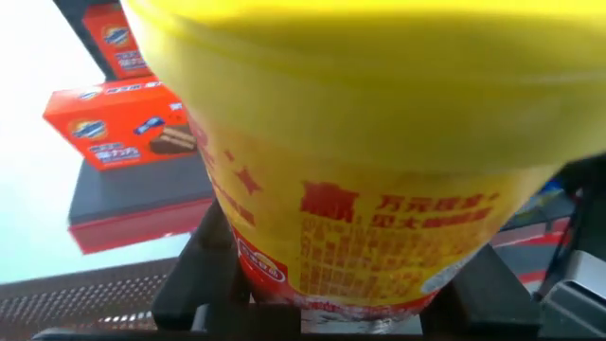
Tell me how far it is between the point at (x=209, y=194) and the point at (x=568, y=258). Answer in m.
Estimated: 0.635 m.

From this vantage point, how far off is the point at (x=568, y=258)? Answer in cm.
Roughly 55.9 cm from the viewpoint.

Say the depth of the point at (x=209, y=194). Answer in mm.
Roughly 383 mm from the viewpoint.

